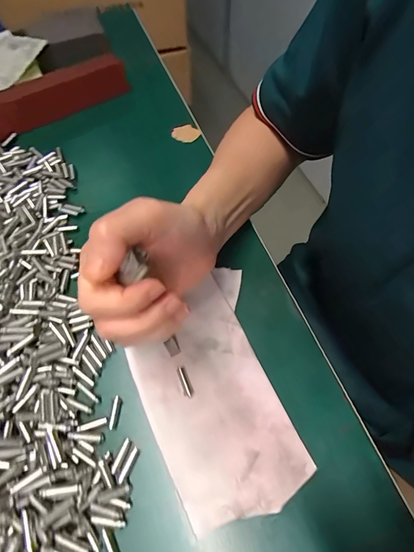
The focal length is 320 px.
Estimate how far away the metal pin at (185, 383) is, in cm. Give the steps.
Edge pixels: (180, 366), (190, 397)
Actual span ≈ 2.3 cm
Apparent span = √((190 - 180)² + (397 - 366)²) = 33 px
Depth = focal length × actual span / apparent span = 320 × 2.3 / 33 = 22.3 cm
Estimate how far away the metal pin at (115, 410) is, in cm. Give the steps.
Edge pixels: (118, 395), (111, 430)
Actual span ≈ 2.5 cm
Apparent span = √((118 - 111)² + (430 - 395)²) = 36 px
Depth = focal length × actual span / apparent span = 320 × 2.5 / 36 = 22.2 cm
